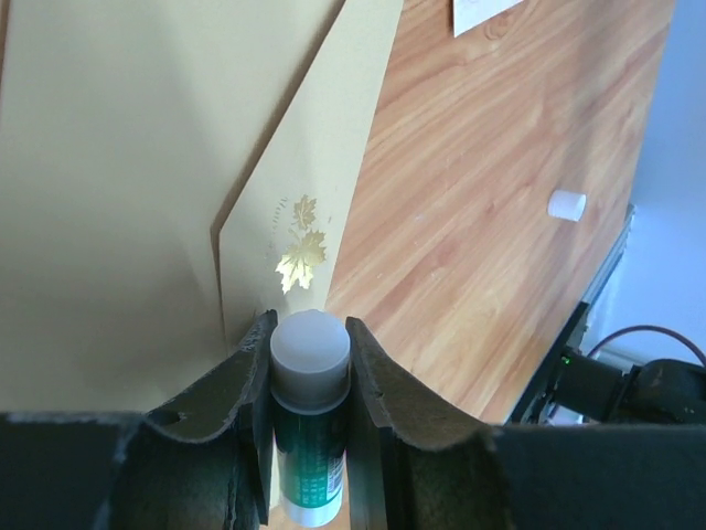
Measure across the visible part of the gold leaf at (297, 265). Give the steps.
Physical size ~ 2.3 cm
Opposite edges: (283, 291), (318, 232)
Size in the image = sqrt((318 - 283)**2 + (291 - 232)**2) = 69 px
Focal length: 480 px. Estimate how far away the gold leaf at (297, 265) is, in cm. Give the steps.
Distance = focal length * physical size / size in the image = 480 * 2.3 / 69 = 16.0 cm
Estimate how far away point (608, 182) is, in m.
0.49
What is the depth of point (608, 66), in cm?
37.1
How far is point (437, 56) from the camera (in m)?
0.19
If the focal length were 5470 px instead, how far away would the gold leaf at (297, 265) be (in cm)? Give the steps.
Distance = focal length * physical size / size in the image = 5470 * 2.3 / 69 = 182.3 cm
